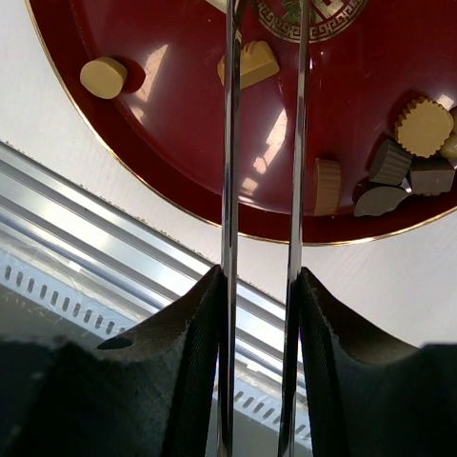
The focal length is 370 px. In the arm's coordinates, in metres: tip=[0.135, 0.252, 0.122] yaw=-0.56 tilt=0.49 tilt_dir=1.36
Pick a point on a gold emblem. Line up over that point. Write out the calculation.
Gold emblem: at (279, 16)
Spot straight below the gripper: (292, 191)
Offset right in the image ≈ -0.010 m
Offset up in the image ≈ 0.101 m
Image right, in the arm's axes = (cos(yaw), sin(yaw)) = (cos(-0.56), sin(-0.56)) = (0.847, -0.531)
Image up, in the arm's axes = (-sin(yaw), cos(yaw)) = (0.531, 0.847)
Move = offset right × image right + offset up × image up = -0.010 × (0.847, -0.531) + 0.101 × (0.531, 0.847) = (0.045, 0.091) m
Target = tip + move = (0.135, 0.252) + (0.045, 0.091) = (0.180, 0.343) m
Distance to move = √(0.045² + 0.091²) = 0.102 m
Lined up before the move (within 0.02 m)? 0.102 ≥ 0.02, so no
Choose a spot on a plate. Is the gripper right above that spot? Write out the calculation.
Plate: at (381, 52)
Spot straight below the gripper: (292, 191)
Offset right in the image ≈ 0.047 m
Offset up in the image ≈ 0.084 m
Image right, in the arm's axes = (cos(yaw), sin(yaw)) = (cos(-0.56), sin(-0.56)) = (0.847, -0.531)
Image up, in the arm's axes = (-sin(yaw), cos(yaw)) = (0.531, 0.847)
Move = offset right × image right + offset up × image up = 0.047 × (0.847, -0.531) + 0.084 × (0.531, 0.847) = (0.084, 0.046) m
Target = tip + move = (0.135, 0.252) + (0.084, 0.046) = (0.219, 0.298) m
Distance to move = √(0.084² + 0.046²) = 0.096 m
Lined up (within 0.02 m)? 0.096 ≥ 0.02, so no
